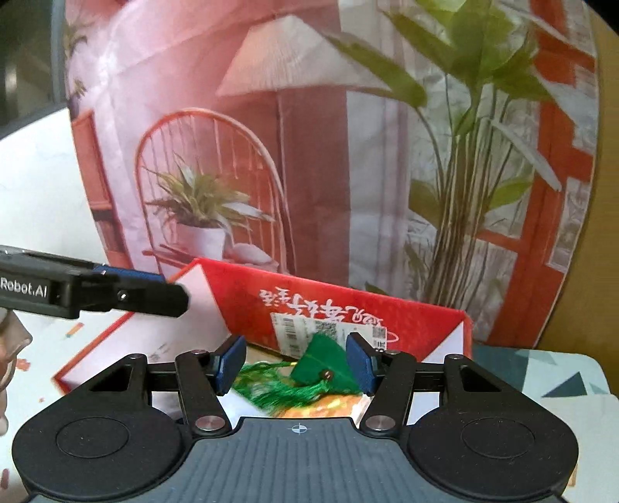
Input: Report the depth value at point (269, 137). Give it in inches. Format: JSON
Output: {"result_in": 17.3}
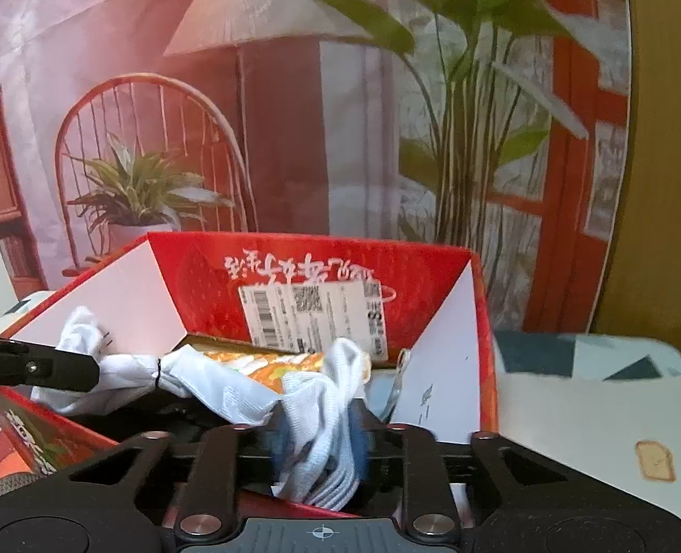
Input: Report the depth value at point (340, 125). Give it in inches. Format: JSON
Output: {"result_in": 18.9}
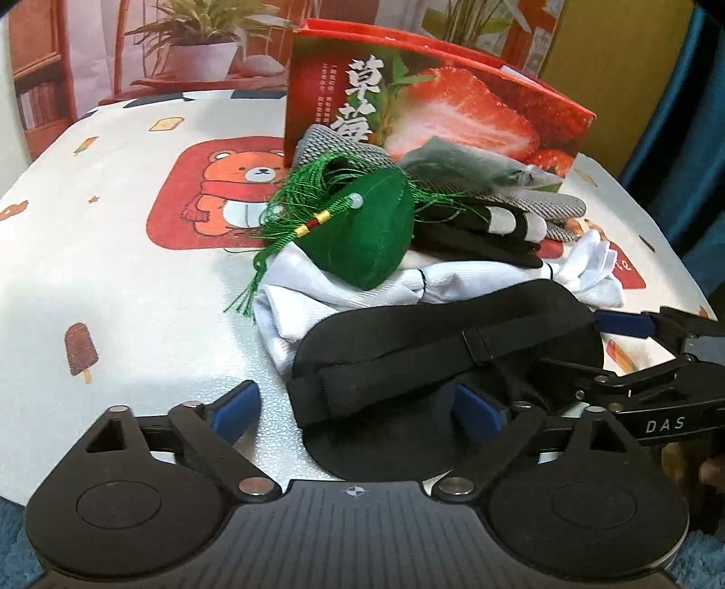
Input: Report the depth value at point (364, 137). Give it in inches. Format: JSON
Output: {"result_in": 10.4}
